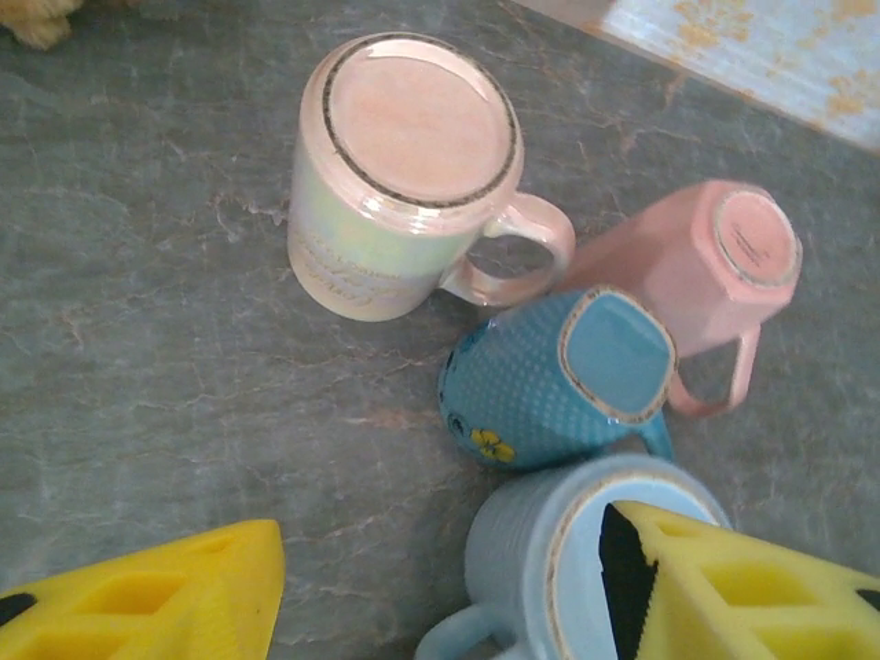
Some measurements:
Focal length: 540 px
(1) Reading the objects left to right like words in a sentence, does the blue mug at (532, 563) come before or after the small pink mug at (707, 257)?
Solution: before
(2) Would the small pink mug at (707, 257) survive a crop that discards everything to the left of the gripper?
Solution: yes
